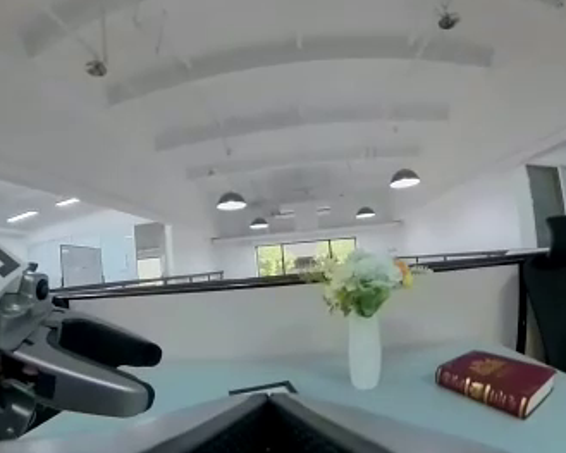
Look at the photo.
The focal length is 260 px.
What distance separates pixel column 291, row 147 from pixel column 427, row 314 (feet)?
15.8
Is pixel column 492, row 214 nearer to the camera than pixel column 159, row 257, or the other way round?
pixel column 492, row 214
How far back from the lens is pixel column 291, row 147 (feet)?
17.1
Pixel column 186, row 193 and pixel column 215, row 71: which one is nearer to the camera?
pixel column 215, row 71
